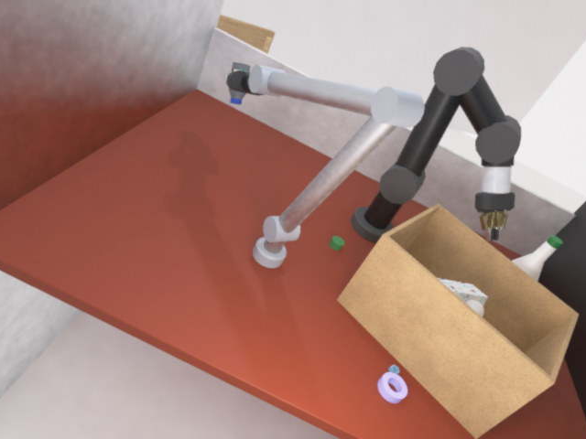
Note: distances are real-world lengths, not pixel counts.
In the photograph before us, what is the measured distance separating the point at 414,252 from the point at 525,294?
286 millimetres

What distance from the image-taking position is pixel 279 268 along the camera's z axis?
1.03 m

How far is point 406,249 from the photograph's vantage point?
3.904ft

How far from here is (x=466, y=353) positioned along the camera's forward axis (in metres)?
0.85

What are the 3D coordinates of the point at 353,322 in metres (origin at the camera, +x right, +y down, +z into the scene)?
(0.140, 0.236, 0.993)

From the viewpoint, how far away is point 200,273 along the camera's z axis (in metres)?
0.92

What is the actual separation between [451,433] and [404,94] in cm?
66.9

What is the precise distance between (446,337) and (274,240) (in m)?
0.41

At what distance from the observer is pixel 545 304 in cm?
100.6

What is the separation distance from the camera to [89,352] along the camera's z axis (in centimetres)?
146.2

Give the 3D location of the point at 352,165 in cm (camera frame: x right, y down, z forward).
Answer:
(10.7, -9.7, 78.6)

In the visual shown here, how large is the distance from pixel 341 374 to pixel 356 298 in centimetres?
18.2

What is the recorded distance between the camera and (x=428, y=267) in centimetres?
117.5

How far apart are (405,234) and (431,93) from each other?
359 mm

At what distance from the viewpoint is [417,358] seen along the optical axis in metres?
0.92

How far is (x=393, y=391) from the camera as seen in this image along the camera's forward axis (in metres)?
0.86

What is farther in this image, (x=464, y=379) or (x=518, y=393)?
(x=464, y=379)

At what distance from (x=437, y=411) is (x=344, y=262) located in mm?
411

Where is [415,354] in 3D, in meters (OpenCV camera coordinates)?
(0.261, 0.288, 0.923)
